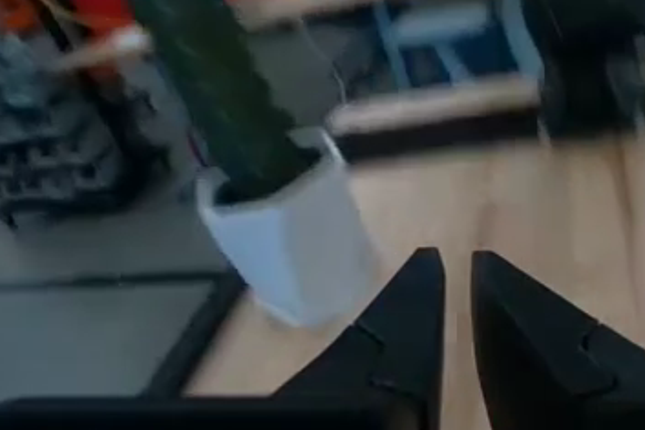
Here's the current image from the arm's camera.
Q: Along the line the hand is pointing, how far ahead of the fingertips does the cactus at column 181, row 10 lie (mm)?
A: 349 mm
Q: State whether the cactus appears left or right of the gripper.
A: left
